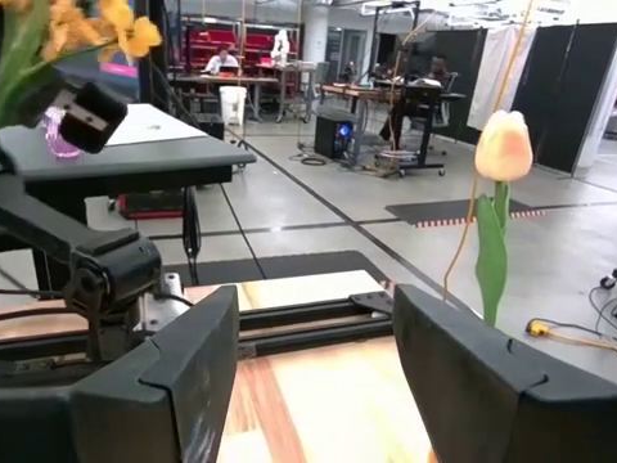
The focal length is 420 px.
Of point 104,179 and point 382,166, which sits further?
point 382,166

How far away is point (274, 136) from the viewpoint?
19.373 ft

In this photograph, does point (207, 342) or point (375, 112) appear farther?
point (375, 112)

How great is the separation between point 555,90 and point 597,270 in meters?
3.183

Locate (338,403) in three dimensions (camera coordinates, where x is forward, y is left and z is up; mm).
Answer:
(457, -32, -189)

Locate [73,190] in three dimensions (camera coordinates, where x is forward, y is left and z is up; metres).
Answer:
(0.670, 0.399, 0.069)

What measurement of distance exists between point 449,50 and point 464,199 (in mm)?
1907

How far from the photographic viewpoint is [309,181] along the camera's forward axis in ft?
13.982

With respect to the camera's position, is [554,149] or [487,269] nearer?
[487,269]

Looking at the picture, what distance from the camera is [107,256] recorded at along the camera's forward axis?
391mm

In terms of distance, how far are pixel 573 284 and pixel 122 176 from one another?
9.404 ft

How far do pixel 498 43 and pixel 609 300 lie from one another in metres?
3.735

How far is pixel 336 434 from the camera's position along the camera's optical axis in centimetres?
41.9

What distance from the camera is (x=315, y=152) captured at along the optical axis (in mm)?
5397

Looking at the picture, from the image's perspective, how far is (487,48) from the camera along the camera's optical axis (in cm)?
521.0

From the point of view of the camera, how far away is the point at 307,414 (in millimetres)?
436

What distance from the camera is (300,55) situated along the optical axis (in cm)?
556.6

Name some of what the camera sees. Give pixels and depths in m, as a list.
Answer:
- single peach tulip bud (503,144): 0.266 m
